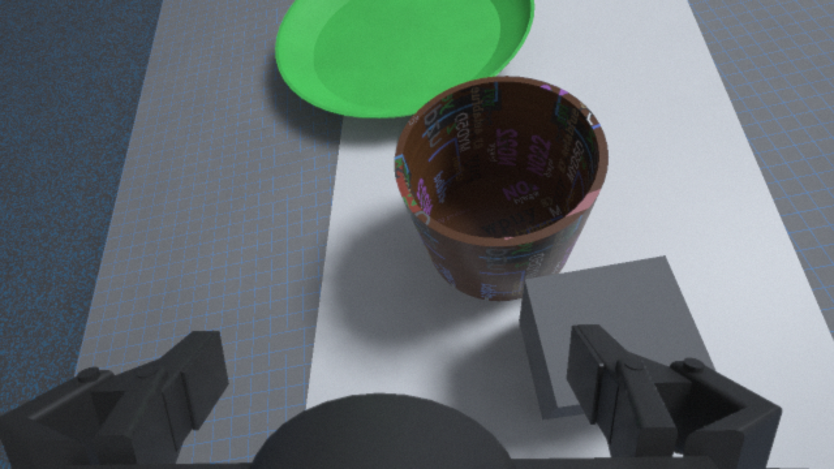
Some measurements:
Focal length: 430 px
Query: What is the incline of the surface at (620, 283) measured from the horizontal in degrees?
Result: 0 degrees
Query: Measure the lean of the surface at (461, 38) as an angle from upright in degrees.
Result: 90 degrees
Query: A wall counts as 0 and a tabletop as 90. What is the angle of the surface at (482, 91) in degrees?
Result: 2 degrees
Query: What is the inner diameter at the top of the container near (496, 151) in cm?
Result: 9.2 centimeters
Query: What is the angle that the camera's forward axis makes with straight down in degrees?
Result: 29 degrees
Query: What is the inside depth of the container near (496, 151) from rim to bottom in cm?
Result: 8.1 centimeters
